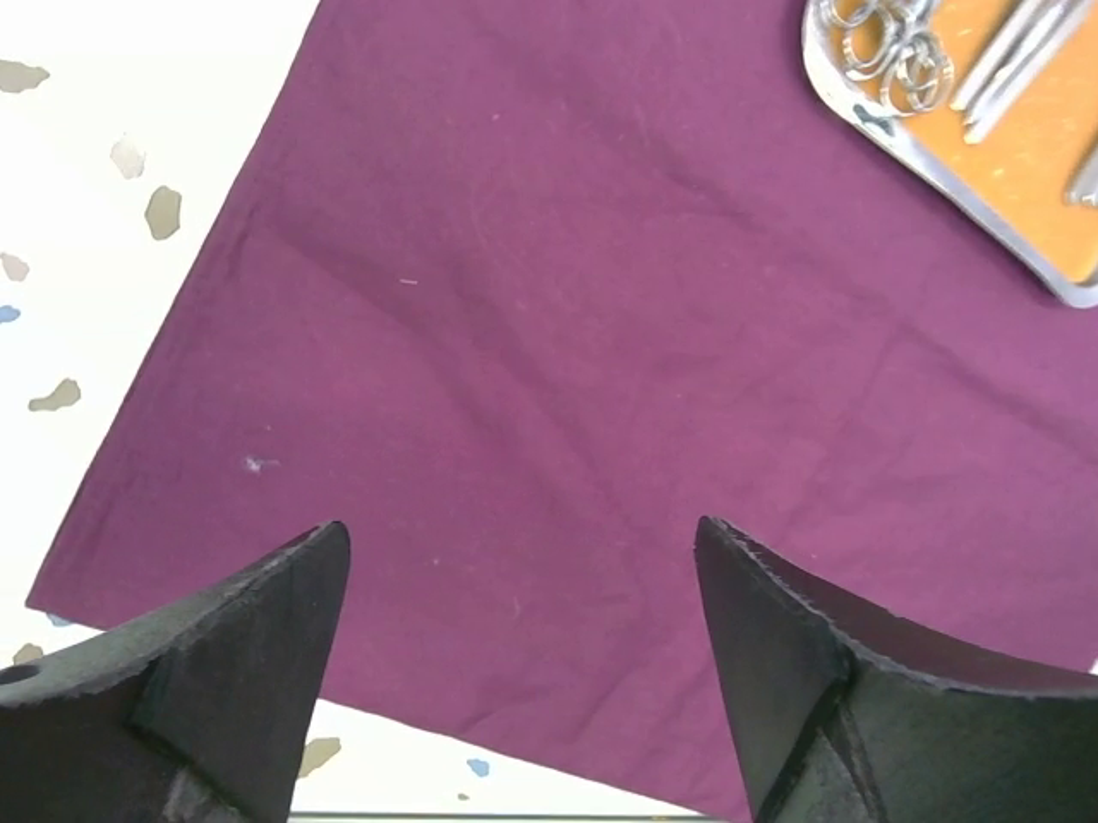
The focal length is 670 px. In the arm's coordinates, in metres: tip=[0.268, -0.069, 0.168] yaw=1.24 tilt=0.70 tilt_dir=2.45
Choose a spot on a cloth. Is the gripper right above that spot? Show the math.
Cloth: pixel (555, 283)
Going straight down, the gripper lands at: (437, 406)
Error right in the picture ≈ 0.054 m
Error up in the picture ≈ 0.053 m
Picture right, in the arm's axes = (cos(yaw), sin(yaw)) = (cos(1.24), sin(1.24)) = (0.325, 0.946)
Picture up, in the arm's axes = (-sin(yaw), cos(yaw)) = (-0.946, 0.325)
Move = error right · picture right + error up · picture up = 0.054 · (0.325, 0.946) + 0.053 · (-0.946, 0.325) = (-0.033, 0.068) m
New position = tip + move = (0.268, -0.069) + (-0.033, 0.068) = (0.235, -0.001) m
Distance to move = √((-0.033)² + 0.068²) = 0.076 m
Lined up (within 0.02 m)? 0.076 ≥ 0.02, so no
